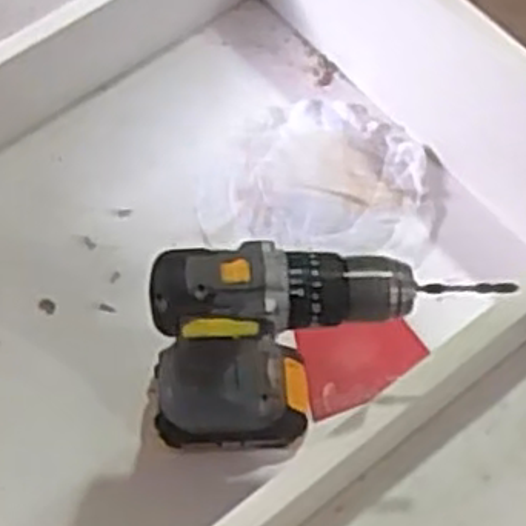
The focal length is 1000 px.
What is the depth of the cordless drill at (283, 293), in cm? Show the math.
Edge pixels: (148, 291), (517, 291)
True span: about 25.5 cm
Span in the image = 517 - 148 = 369 px
Distance = focal length * true span / span in the image = 1000 * 25.5 / 369 = 69.1 cm
